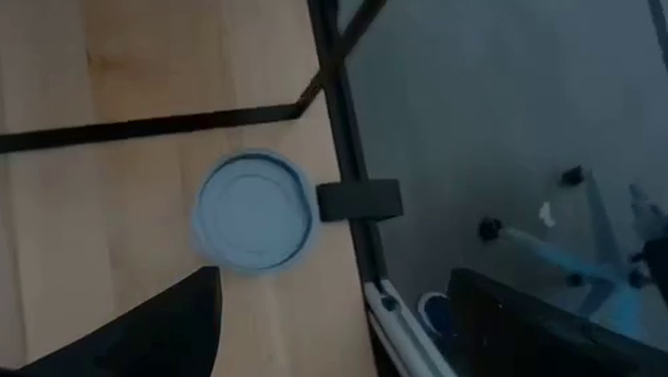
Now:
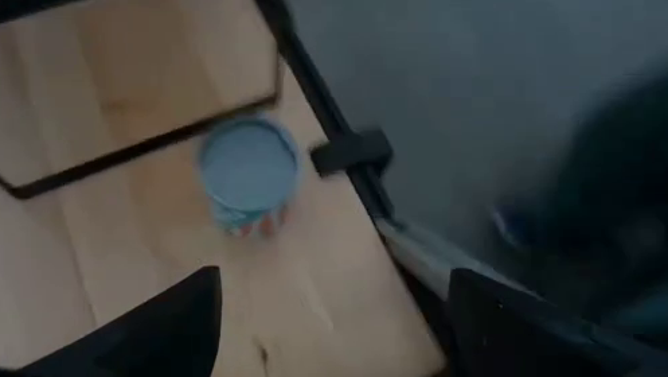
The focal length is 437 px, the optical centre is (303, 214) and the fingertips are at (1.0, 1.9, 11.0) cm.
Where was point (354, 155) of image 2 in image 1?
[362, 209]
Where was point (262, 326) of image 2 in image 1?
[222, 376]
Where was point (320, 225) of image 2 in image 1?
[307, 276]
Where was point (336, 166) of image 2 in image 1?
[342, 215]
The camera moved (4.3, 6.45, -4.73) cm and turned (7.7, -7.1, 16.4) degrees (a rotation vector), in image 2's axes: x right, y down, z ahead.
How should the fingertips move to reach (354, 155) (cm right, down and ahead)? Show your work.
In image 1: (362, 209)
Lens distortion: small
Without the rotation = (362, 209) rotated by (-7.7, 7.1, -16.4) degrees = (423, 243)
Disparity in y = 243 − 155 = 88 px
Pixels from centre = 243 − 214 = 29 px
Depth = (focal length × move down − pixels from centre × move ahead) ÷ disparity = (437 × 6.45 − 29 × (-4.73)) ÷ 88 = (2818.65 − (-137.17)) ÷ 88 = 2955.82 ÷ 88 = 33.6 cm
Right of the camera = (x − centre x) × depth ÷ focal length = (354 − 303) × 33.6 ÷ 437 = 3.9 cm
Down from the camera = (y − centre y) × depth ÷ focal length = (155 − 214) × 33.6 ÷ 437 = -4.5 cm
Offset = (right, down, depth) − fingertips = (3.9, -4.5, 33.6) − (1.0, 1.9, 11.0) = (2.9, -6.4, 22.6) cm
Between the fingers? no
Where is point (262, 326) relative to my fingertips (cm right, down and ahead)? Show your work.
In image 1: (222, 376)
Lens distortion: small
Without the rotation = (222, 376) rotated by (-7.7, 7.1, -16.4) degrees = (333, 454)
Disparity in y = 454 − 326 = 128 px
Pixels from centre = 454 − 214 = 240 px
Depth = (focal length × move down − pixels from centre × move ahead) ÷ disparity = (437 × 6.45 − 240 × (-4.73)) ÷ 128 = (2818.65 − (-1135.2)) ÷ 128 = 3953.85 ÷ 128 = 30.9 cm
Right of the camera = (x − centre x) × depth ÷ focal length = (262 − 303) × 30.9 ÷ 437 = -2.9 cm
Down from the camera = (y − centre y) × depth ÷ focal length = (326 − 214) × 30.9 ÷ 437 = 7.9 cm
Offset = (right, down, depth) − fingertips = (-2.9, 7.9, 30.9) − (1.0, 1.9, 11.0) = (-3.9, 6.0, 19.9) cm
Between the fingers? no
